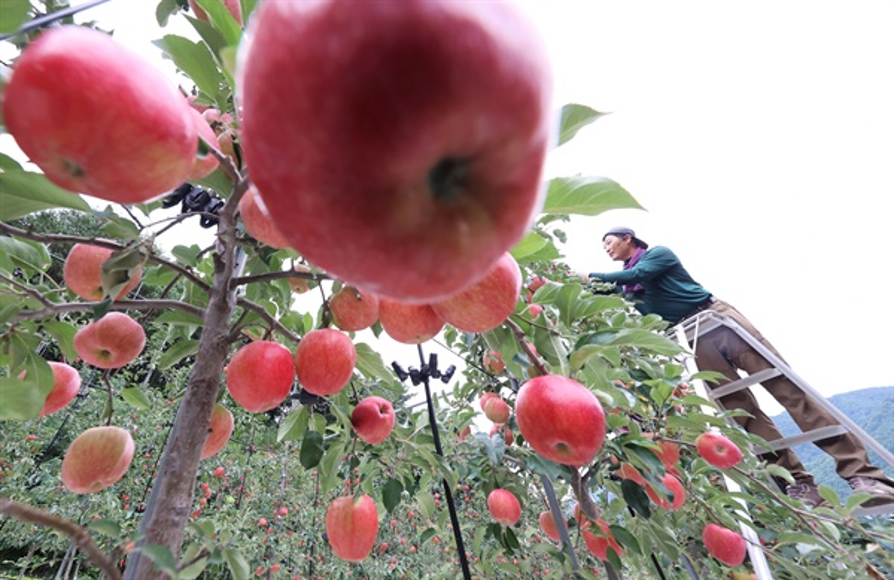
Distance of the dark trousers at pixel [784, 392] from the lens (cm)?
171.0
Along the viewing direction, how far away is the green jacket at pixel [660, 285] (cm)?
205.5
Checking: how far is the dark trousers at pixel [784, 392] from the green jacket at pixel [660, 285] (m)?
0.567
